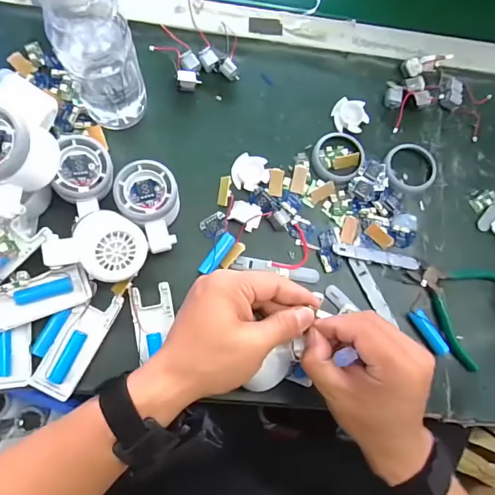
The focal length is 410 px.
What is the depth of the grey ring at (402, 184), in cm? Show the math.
Edges: (385, 168), (437, 168)
Physical span ≈ 5.8 cm
Span in the image = 437 - 385 = 52 px
Distance = focal length · physical span / span in the image = 410 · 5.8 / 52 = 45.7 cm
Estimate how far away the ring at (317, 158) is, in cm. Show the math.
Edges: (310, 158), (365, 158)
Physical span ≈ 6.1 cm
Span in the image = 365 - 310 = 55 px
Distance = focal length · physical span / span in the image = 410 · 6.1 / 55 = 45.5 cm
